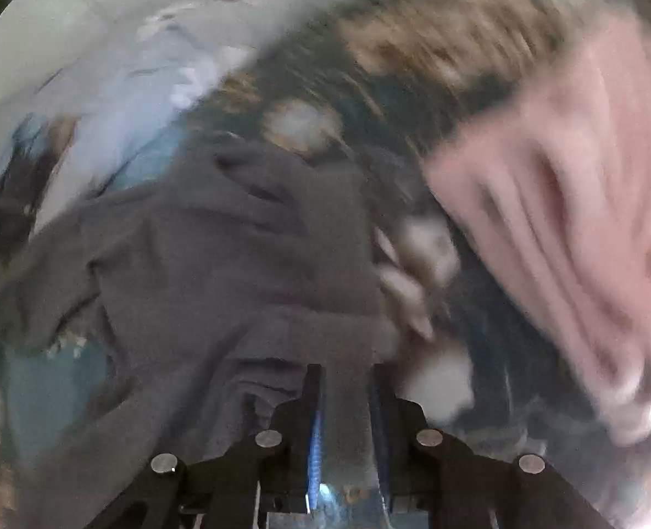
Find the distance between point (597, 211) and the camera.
11.3 centimetres.

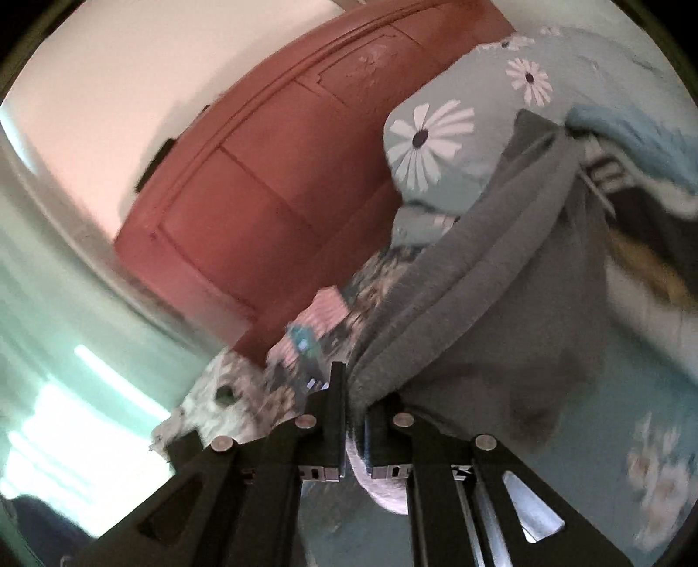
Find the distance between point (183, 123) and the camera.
59.4 centimetres.

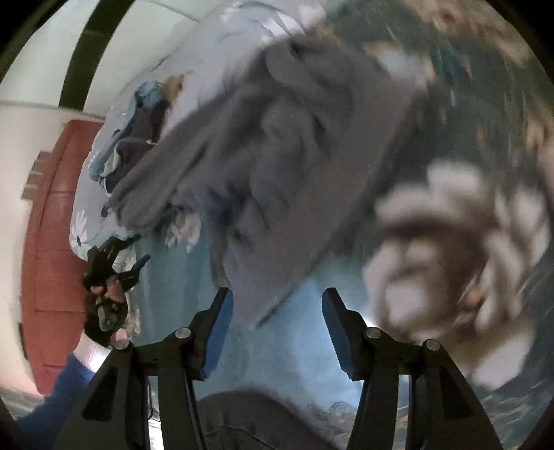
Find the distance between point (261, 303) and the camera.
21.7 centimetres.

